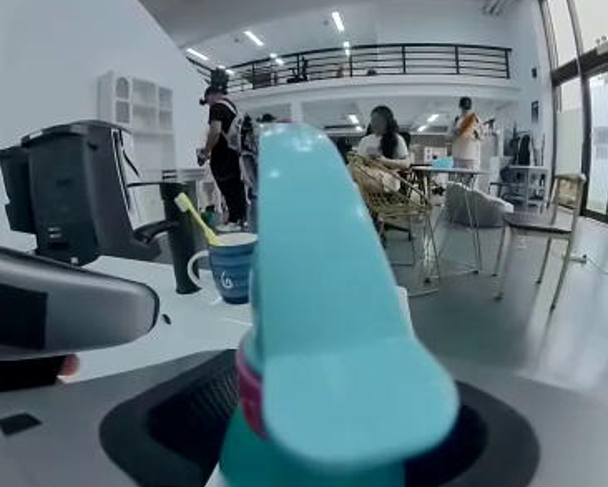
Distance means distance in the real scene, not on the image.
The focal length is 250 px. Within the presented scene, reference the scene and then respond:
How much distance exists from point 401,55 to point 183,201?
5873 millimetres

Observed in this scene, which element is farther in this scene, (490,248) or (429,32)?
(429,32)

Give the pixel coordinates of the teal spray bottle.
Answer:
(321, 354)

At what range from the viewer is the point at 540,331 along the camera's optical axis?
823 millimetres

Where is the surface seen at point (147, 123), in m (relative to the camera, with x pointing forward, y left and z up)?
(2.570, 1.903, 1.409)

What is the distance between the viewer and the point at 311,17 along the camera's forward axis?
422.4cm

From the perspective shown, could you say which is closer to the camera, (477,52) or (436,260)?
(436,260)

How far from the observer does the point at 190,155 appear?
336.3cm

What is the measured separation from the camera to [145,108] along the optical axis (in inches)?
98.52

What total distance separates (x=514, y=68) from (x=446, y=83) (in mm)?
1534

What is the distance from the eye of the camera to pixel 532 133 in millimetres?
3266

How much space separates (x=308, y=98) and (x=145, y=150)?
3.849m

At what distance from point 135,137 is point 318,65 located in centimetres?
424.3

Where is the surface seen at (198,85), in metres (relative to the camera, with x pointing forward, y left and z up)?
(3.440, 1.716, 2.497)

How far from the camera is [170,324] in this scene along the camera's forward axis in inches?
12.08

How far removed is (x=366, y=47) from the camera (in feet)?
14.200

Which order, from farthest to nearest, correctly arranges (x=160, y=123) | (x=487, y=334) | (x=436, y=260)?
(x=160, y=123) → (x=436, y=260) → (x=487, y=334)

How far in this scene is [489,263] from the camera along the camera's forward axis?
1515 mm
